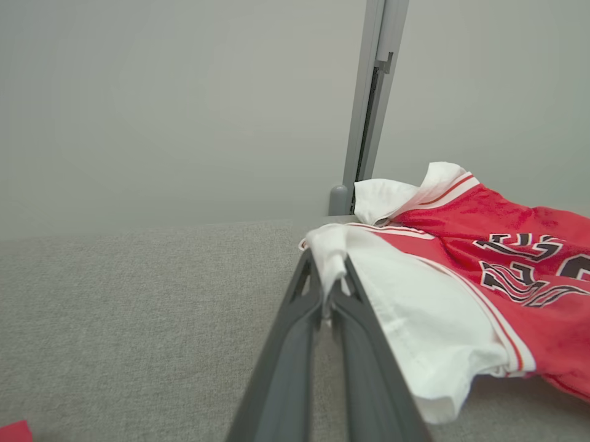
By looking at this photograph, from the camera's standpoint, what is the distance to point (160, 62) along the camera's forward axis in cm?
49.2

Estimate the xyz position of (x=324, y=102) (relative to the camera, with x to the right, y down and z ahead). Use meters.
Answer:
(0.056, -0.216, 0.556)

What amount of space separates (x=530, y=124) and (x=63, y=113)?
35.31 inches

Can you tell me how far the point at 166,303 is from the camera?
23.1 centimetres

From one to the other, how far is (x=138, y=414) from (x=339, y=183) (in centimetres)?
55.8

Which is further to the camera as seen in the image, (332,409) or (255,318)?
(255,318)

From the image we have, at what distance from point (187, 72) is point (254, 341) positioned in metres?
0.459

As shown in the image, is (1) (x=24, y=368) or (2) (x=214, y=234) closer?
(1) (x=24, y=368)

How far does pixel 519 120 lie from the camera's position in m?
0.610

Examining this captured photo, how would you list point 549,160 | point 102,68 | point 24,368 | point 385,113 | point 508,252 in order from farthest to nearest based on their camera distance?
point 549,160 → point 385,113 → point 102,68 → point 508,252 → point 24,368

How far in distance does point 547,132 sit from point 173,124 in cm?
79.7

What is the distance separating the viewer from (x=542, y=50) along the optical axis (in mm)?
532

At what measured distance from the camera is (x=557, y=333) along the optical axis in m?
0.136

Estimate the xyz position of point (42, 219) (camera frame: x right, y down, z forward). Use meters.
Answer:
(-0.474, -0.002, 0.614)

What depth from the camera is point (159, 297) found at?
23.7 cm

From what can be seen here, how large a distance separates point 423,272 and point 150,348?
0.574ft

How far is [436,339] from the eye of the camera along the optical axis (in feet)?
0.360

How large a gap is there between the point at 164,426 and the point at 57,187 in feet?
1.899

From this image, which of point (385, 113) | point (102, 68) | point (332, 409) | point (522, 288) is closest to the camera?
point (332, 409)

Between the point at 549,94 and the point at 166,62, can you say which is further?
the point at 549,94

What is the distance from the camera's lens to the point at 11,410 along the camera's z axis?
0.547 feet

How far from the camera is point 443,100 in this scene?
1.880 feet

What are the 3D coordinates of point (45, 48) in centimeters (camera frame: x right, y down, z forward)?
(-35.4, -24.6, 46.3)
